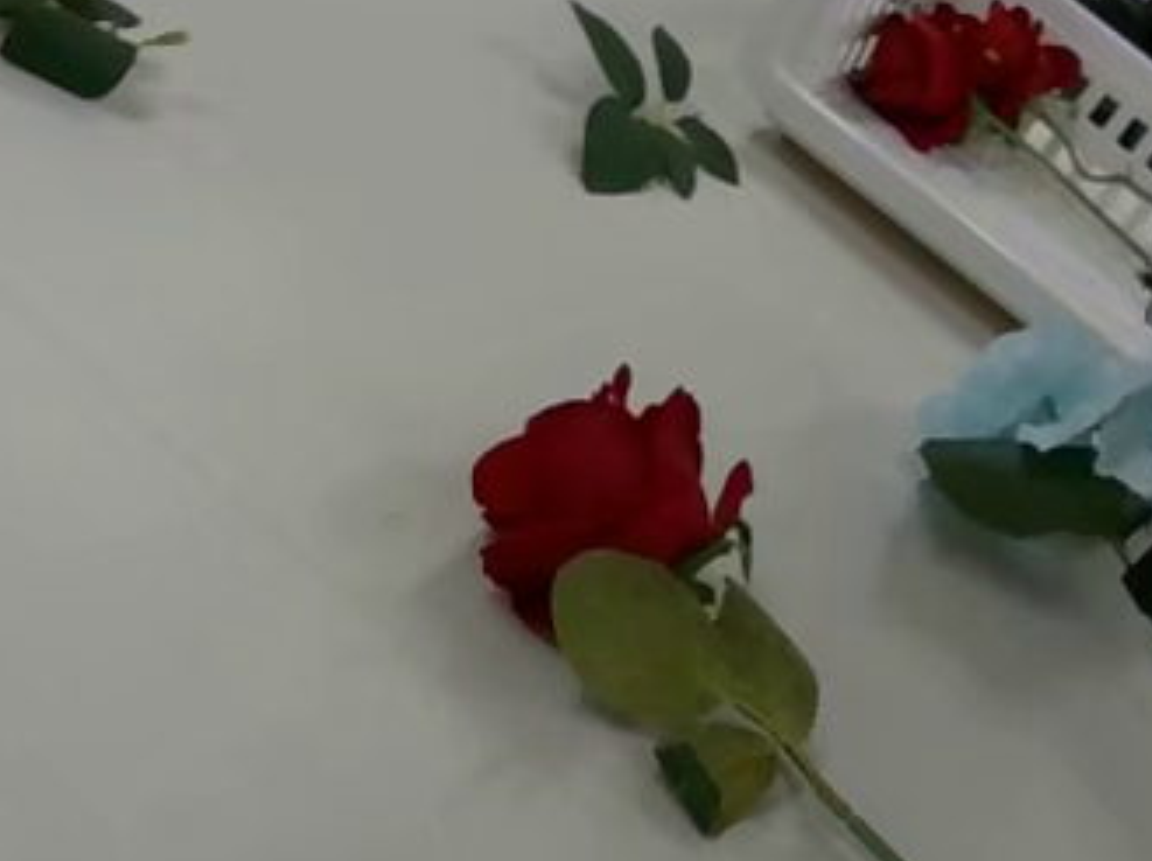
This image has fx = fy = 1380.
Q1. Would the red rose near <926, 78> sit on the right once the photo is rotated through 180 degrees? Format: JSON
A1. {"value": "no"}

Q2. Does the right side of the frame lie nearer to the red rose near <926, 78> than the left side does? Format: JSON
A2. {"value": "yes"}

